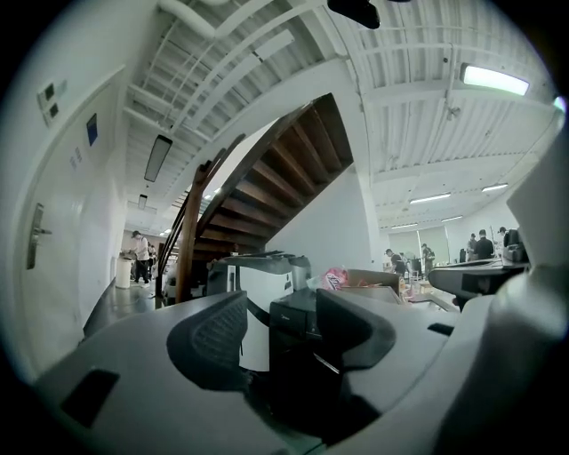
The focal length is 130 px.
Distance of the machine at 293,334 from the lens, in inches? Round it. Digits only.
20
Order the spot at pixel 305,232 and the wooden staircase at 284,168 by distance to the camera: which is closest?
wooden staircase at 284,168
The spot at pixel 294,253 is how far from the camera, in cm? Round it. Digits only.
221
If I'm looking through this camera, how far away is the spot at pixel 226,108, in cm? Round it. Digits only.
122
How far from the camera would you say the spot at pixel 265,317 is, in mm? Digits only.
764
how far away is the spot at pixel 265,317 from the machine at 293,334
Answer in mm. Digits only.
314
